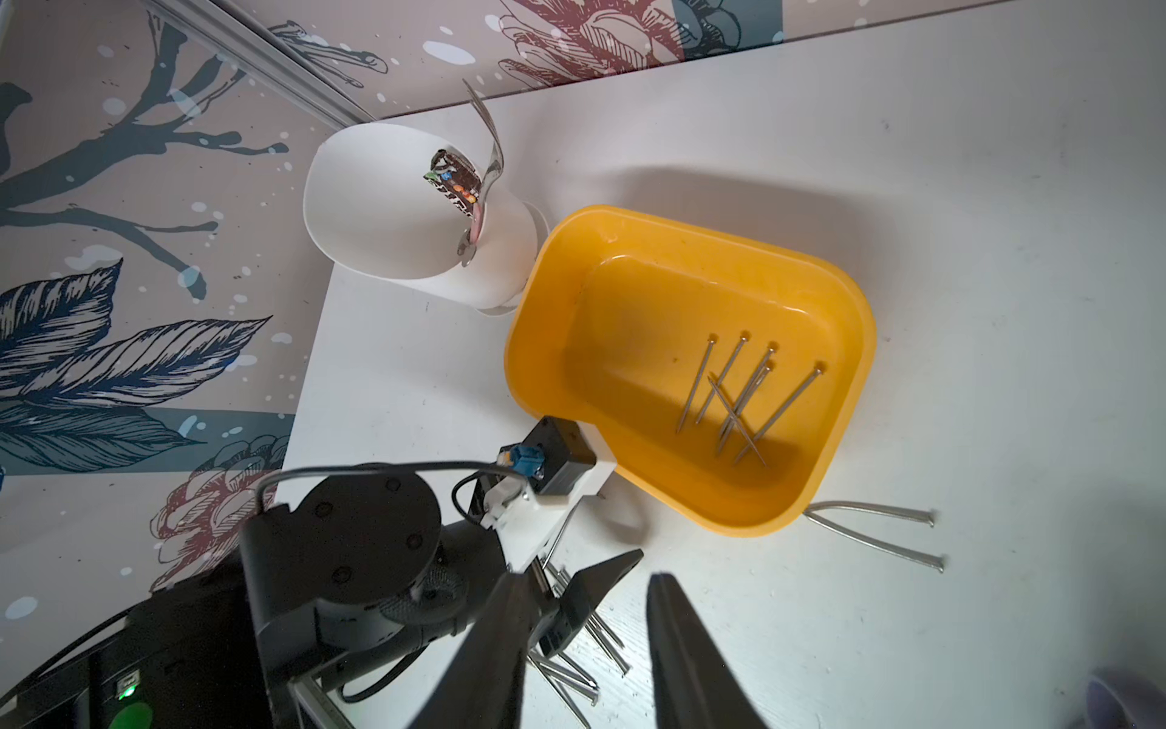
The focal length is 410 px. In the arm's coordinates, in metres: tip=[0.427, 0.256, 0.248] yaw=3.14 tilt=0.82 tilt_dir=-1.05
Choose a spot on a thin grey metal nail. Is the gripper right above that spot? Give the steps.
Thin grey metal nail: at (710, 335)
Where the gripper would land: (723, 515)
Offset right in the picture ≈ -0.012 m
Offset up in the picture ≈ 0.119 m
Picture right, in the arm's axes = (cos(yaw), sin(yaw)) = (cos(3.14), sin(3.14)) = (-1.000, 0.002)
Picture up, in the arm's axes = (-sin(yaw), cos(yaw)) = (-0.002, -1.000)
Move = offset right × picture right + offset up × picture up = -0.012 × (-1.000, 0.002) + 0.119 × (-0.002, -1.000) = (0.012, -0.119) m
New position = tip + move = (0.427, 0.256) + (0.012, -0.119) = (0.439, 0.137) m
Distance to move = √(0.012² + (-0.119)²) = 0.120 m
Lined up (within 0.02 m)? 0.120 ≥ 0.02, so no
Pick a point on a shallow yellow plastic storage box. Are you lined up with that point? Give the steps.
Shallow yellow plastic storage box: at (641, 284)
Where the gripper would land: (723, 515)
Offset right in the picture ≈ -0.068 m
Offset up in the picture ≈ 0.169 m
Picture right, in the arm's axes = (cos(yaw), sin(yaw)) = (cos(3.14), sin(3.14)) = (-1.000, 0.002)
Picture up, in the arm's axes = (-sin(yaw), cos(yaw)) = (-0.002, -1.000)
Move = offset right × picture right + offset up × picture up = -0.068 × (-1.000, 0.002) + 0.169 × (-0.002, -1.000) = (0.068, -0.169) m
New position = tip + move = (0.427, 0.256) + (0.068, -0.169) = (0.495, 0.087) m
Distance to move = √(0.068² + (-0.169)²) = 0.182 m
Lined up (within 0.02 m)? 0.182 ≥ 0.02, so no
